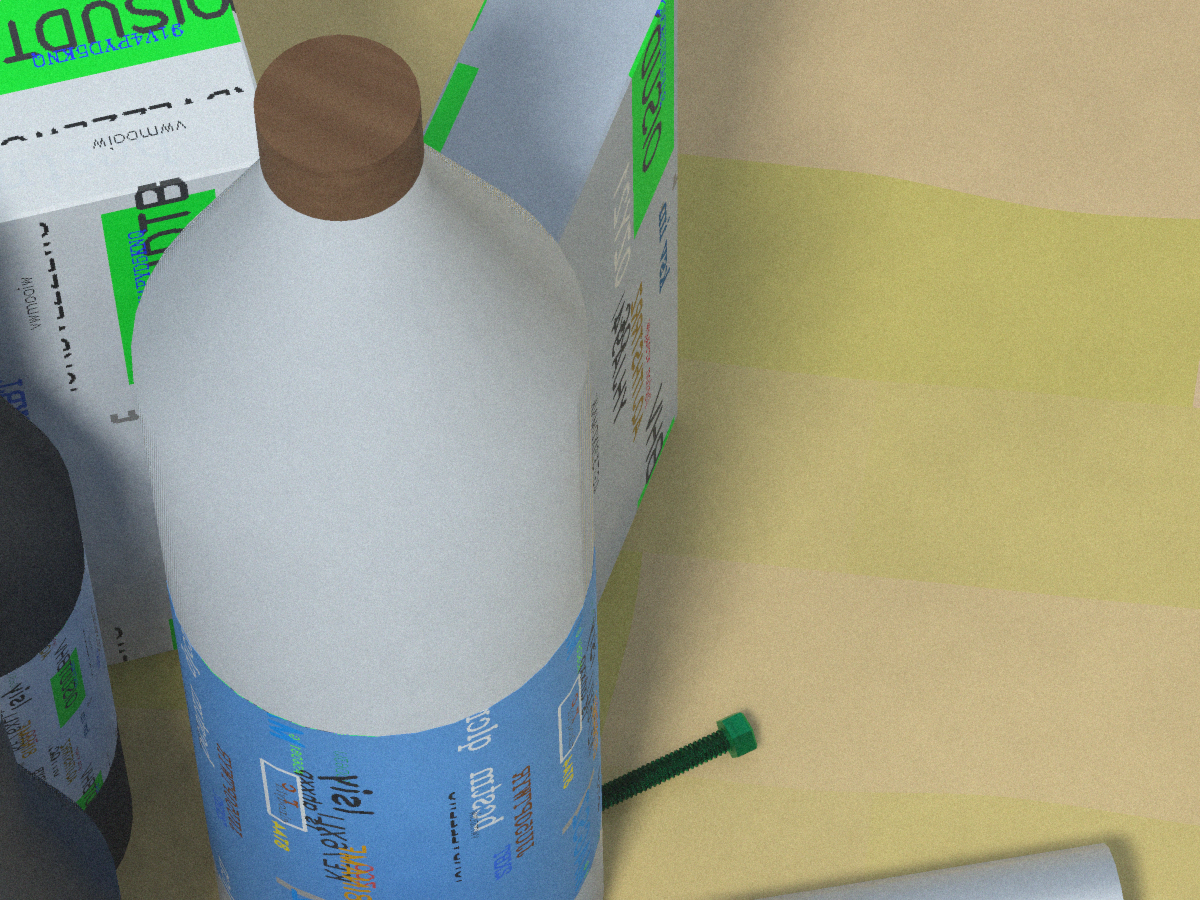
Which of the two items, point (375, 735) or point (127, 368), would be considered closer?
point (375, 735)

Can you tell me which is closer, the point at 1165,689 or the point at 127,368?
the point at 127,368

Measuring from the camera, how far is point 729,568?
123.4 centimetres

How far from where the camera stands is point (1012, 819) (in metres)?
1.198

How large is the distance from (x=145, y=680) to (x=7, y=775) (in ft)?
0.778

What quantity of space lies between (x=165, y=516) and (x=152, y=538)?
171 millimetres

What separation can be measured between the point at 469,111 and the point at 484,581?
13.3 centimetres

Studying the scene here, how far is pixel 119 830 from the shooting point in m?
1.185

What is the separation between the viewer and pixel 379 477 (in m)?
0.963

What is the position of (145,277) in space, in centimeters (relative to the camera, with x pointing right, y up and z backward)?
(-9.6, 3.6, -109.2)

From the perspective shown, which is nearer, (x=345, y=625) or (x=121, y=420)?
(x=345, y=625)

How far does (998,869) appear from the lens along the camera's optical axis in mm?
1163

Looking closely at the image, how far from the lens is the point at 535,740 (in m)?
1.064

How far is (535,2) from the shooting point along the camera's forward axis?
43.40 inches

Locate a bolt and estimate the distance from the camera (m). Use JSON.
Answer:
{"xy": [683, 759], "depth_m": 1.199}

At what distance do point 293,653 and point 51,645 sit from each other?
0.330ft

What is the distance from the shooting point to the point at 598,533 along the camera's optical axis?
1.204m

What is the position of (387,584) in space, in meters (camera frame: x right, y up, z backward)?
(-0.041, -0.026, -0.985)
